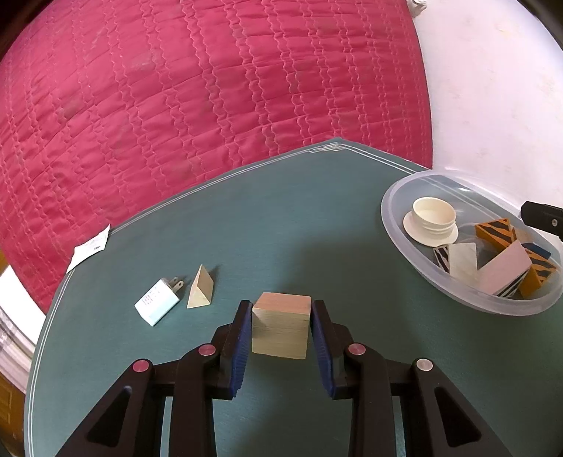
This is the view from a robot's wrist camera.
Along the optical axis, the point at [253, 151] is offset behind the point at [179, 292] by thirty-three centimetres.
From the camera's viewpoint, the closer of the point at [395, 366] and the point at [394, 82] is the point at [395, 366].
The distance separating the point at [394, 82] and the point at [179, 292] is roughly eighty-two centimetres.
The difference in camera distance, the point at [473, 246] minus the point at [287, 352], is three centimetres.
The vector from the point at [287, 352] to the point at [253, 151] has a length of fifty-two centimetres.
The point at [327, 404] and the point at [473, 246] are seventeen centimetres apart.
